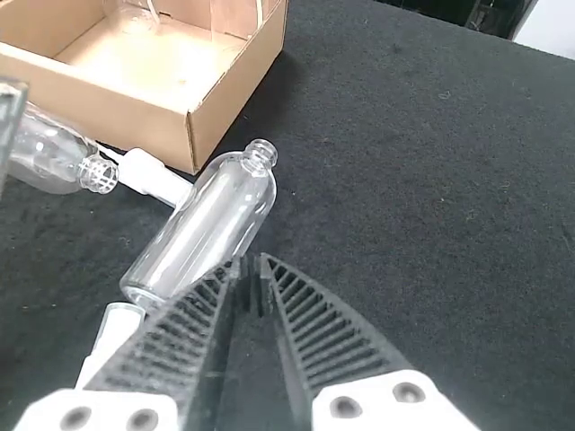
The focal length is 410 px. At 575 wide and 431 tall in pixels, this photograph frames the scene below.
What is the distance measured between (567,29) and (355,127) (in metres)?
1.227

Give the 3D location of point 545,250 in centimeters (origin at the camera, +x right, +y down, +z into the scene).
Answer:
(17.8, 2.8, 27.6)

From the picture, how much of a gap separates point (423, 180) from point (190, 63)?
0.769 feet

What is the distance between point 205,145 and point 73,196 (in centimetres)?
9.6

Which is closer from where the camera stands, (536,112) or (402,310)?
(402,310)

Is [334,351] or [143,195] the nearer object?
[334,351]

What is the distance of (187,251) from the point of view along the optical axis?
22.0 cm

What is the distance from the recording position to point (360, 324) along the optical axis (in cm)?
10.1

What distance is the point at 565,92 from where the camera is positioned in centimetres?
38.8

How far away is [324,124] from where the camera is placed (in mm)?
335

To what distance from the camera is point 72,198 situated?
279mm

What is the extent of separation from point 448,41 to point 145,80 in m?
0.304

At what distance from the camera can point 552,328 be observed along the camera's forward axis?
24.6 cm

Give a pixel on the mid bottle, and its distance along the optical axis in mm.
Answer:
[202, 229], 228 mm

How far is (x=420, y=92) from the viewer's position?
367mm

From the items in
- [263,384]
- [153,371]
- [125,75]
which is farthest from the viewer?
[125,75]

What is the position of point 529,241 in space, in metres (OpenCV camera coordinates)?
(0.169, 0.021, 0.280)

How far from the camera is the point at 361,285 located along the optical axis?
0.827ft
